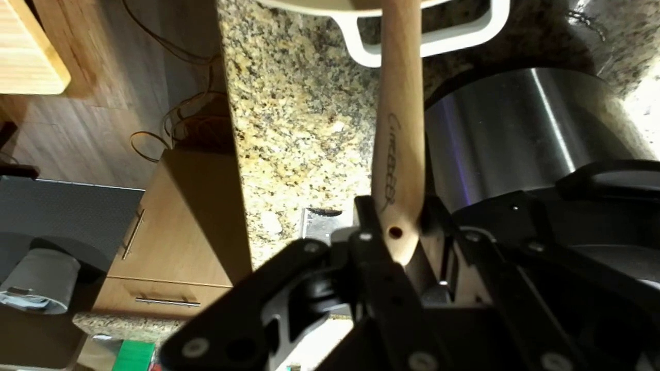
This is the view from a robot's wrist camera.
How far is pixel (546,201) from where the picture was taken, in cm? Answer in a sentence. The depth of pixel (546,201) is 25.6 centimetres.
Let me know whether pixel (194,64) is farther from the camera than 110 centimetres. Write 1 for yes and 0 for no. 1
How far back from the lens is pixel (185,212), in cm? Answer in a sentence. Seen from the camera, pixel (185,212) lies at a depth of 147.5 centimetres.
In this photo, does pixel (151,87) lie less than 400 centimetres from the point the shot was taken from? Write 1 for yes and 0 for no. 1
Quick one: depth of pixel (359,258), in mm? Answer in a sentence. Measured from the camera, pixel (359,258) is 115 millimetres away.
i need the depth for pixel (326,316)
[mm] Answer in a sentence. The distance from the camera to pixel (326,316) is 124 millimetres.
